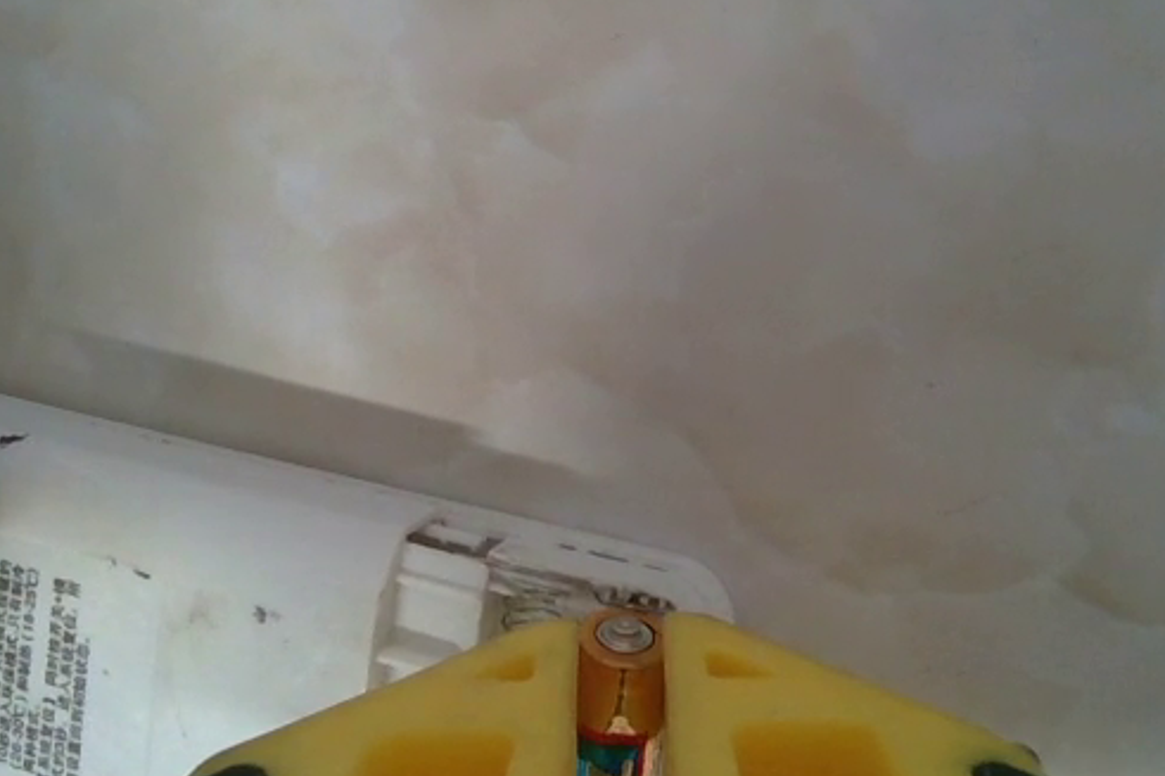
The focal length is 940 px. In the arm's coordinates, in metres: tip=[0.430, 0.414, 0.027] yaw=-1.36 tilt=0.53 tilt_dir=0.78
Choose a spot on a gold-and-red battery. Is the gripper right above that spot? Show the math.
Gold-and-red battery: pixel (622, 701)
Where the gripper would land: (621, 666)
Offset right in the image ~ 0.003 m
Offset up in the image ~ 0.000 m
Image right, in the arm's axes = (cos(yaw), sin(yaw)) = (cos(-1.36), sin(-1.36)) = (0.209, -0.978)
Image up, in the arm's axes = (-sin(yaw), cos(yaw)) = (0.978, 0.209)
Move = offset right * image right + offset up * image up = 0.003 * (0.209, -0.978) + 0.000 * (0.978, 0.209) = (0.001, -0.003) m
New position = tip + move = (0.430, 0.414) + (0.001, -0.003) = (0.431, 0.411) m
Distance to move = sqrt(0.001**2 + (-0.003)**2) = 0.003 m
Lined up (within 0.02 m)? 0.003 < 0.02, so yes
